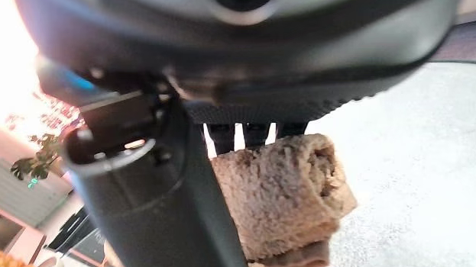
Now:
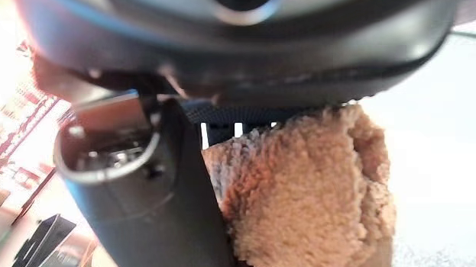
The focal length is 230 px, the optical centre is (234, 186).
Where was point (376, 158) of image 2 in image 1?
moved
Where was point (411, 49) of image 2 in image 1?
on the gripper
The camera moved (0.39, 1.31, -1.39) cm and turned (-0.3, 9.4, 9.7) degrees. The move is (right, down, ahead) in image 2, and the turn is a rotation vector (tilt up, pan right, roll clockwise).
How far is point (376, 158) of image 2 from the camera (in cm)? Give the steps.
In image 1: it moved, so can't triangulate
Depth by eye: about 6.7 cm
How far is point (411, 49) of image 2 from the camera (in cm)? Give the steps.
In image 1: it moves with the camera, so can't triangulate
Depth by eye: about 4.6 cm
